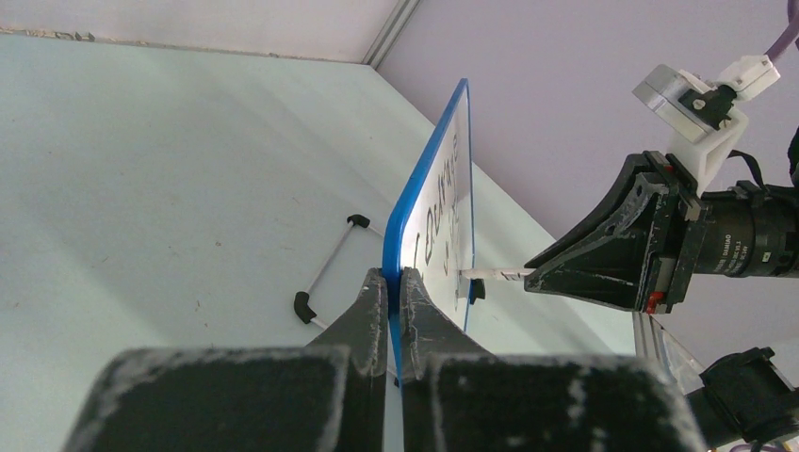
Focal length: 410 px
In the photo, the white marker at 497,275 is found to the right of the gripper.
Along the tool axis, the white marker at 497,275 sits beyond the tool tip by 4.0 inches.
